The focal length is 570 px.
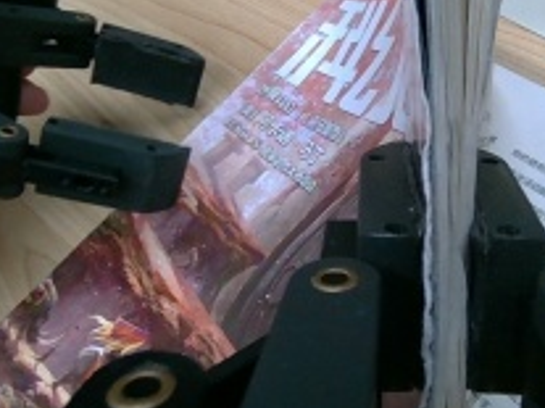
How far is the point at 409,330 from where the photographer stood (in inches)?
3.18

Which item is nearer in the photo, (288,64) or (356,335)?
(356,335)

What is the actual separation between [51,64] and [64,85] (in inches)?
2.85

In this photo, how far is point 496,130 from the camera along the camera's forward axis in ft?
0.60

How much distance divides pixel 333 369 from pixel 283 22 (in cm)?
22.0

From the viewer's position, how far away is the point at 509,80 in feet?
0.62

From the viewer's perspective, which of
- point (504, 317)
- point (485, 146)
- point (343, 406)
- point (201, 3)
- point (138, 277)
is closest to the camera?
point (343, 406)

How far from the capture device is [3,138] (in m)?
0.17

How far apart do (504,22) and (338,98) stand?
0.07m

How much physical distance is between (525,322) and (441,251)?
0.050 feet

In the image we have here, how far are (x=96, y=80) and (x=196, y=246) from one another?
0.08 m

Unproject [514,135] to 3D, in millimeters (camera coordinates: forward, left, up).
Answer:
(179, -80, 23)

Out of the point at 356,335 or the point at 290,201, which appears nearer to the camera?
the point at 356,335

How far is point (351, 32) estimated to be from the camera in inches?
8.94

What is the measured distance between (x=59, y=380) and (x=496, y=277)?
168 mm

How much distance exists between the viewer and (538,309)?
0.07 m

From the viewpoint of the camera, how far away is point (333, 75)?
220mm

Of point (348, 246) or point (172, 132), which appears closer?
point (348, 246)

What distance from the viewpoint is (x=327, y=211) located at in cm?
19.2

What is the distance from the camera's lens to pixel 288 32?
25.0cm

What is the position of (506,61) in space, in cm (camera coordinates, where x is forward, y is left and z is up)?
(19.5, -8.5, 5.2)

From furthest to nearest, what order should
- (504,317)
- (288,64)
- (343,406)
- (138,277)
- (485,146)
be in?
(288,64) > (138,277) > (485,146) > (504,317) > (343,406)

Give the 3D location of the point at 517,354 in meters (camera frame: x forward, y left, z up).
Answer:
(0.077, -0.034, -0.021)
